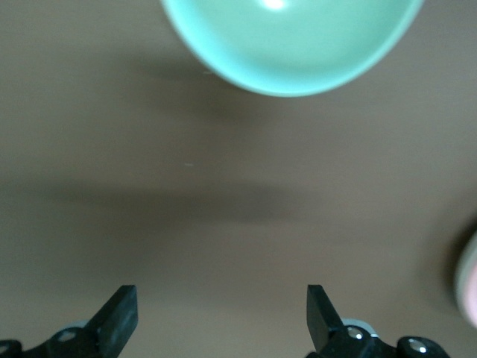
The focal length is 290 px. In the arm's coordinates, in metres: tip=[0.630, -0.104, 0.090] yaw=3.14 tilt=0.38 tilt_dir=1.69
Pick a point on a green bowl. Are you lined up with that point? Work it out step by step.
Green bowl: pixel (273, 48)
Where the gripper would land: (223, 203)
Gap right in the picture ≈ 0.040 m
Gap up in the picture ≈ 0.122 m
Picture right, in the arm's axes = (cos(yaw), sin(yaw)) = (cos(3.14), sin(3.14)) = (-1.000, 0.002)
Picture up, in the arm's axes = (-sin(yaw), cos(yaw)) = (-0.002, -1.000)
Move = gap right × picture right + gap up × picture up = 0.040 × (-1.000, 0.002) + 0.122 × (-0.002, -1.000) = (-0.040, -0.122) m
New position = tip + move = (0.630, -0.104) + (-0.040, -0.122) = (0.590, -0.226) m
Distance to move = √((-0.040)² + (-0.122)²) = 0.128 m
Lined up (within 0.02 m)? 0.128 ≥ 0.02, so no
